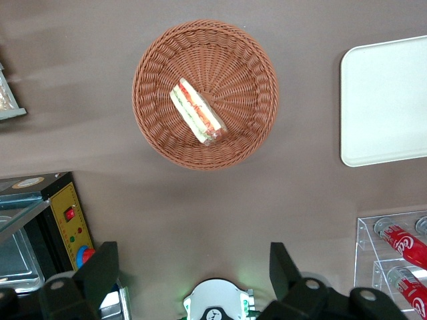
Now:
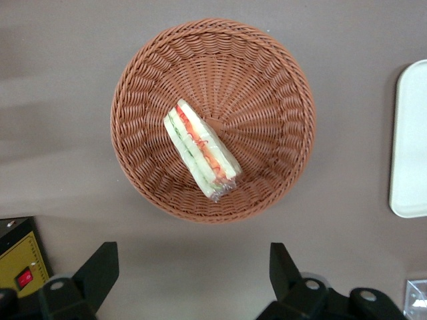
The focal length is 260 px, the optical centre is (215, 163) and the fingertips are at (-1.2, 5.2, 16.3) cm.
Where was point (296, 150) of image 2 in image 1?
[266, 114]
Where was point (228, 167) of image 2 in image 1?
[216, 123]
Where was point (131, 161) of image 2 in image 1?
[147, 124]
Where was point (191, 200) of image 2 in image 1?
[191, 154]
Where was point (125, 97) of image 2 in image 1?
[142, 76]
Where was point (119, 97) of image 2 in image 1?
[138, 76]
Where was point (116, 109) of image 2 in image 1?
[136, 85]
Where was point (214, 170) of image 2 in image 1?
[206, 125]
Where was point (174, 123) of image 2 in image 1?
[177, 95]
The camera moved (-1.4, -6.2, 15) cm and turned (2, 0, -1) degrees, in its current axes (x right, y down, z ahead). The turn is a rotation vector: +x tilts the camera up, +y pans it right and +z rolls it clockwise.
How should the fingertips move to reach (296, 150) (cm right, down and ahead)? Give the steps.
In image 1: (266, 114)
Lens distortion: small
Corrected for the turn = (266, 114) rotated by (-2, 0, 1) degrees = (266, 124)
Disparity in x = 266 - 296 = -30 px
Pixels from centre = 266 - 215 = 51 px
Depth = (focal length * move right - pixels from centre * move ahead) / disparity = (260 * (-1.4) - 51 * 15) / (-30) = (-364 - 765) / (-30) = -1129 / (-30) = 37.6 cm
Right of the camera = (x - centre x) * depth / focal length = (296 - 215) * 37.6 / 260 = 11.7 cm
Down from the camera = (y - centre y) * depth / focal length = (150 - 163) * 37.6 / 260 = -1.9 cm
Offset = (right, down, depth) - fingertips = (11.7, -1.9, 37.6) - (-1.2, 5.2, 16.3) = (12.9, -7.1, 21.3) cm
Would closing now pinch that exact spot? no
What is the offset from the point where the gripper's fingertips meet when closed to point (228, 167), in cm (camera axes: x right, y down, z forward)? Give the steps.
In image 1: (216, 123)
Lens distortion: small
Corrected for the turn = (216, 123) rotated by (-2, 0, 1) degrees = (217, 132)
Disparity in y = 132 - 167 = -35 px
Pixels from centre = 132 - 163 = -31 px
Depth = (focal length * move down - pixels from centre * move ahead) / disparity = (260 * (-6.2) - (-31) * 15) / (-35) = (-1612 - (-465)) / (-35) = -1147 / (-35) = 32.8 cm
Right of the camera = (x - centre x) * depth / focal length = (228 - 215) * 32.8 / 260 = 1.6 cm
Down from the camera = (y - centre y) * depth / focal length = (167 - 163) * 32.8 / 260 = 0.5 cm
Offset = (right, down, depth) - fingertips = (1.6, 0.5, 32.8) - (-1.2, 5.2, 16.3) = (2.8, -4.7, 16.5) cm
Would closing now pinch that exact spot? no
